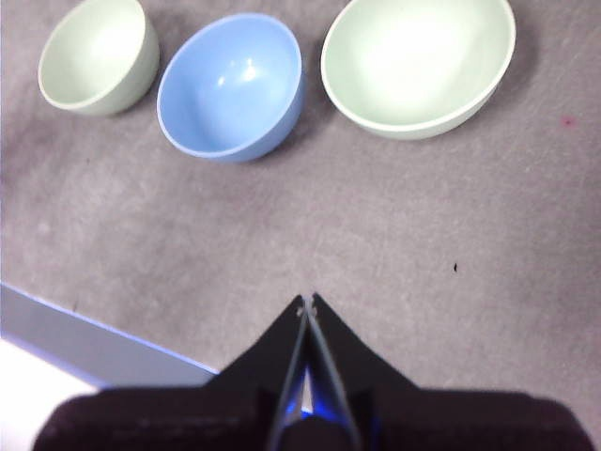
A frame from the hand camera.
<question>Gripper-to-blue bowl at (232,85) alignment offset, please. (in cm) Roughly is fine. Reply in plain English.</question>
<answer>Jog 7 cm to the left and 5 cm up.</answer>
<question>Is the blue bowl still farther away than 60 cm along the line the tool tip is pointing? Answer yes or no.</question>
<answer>No</answer>
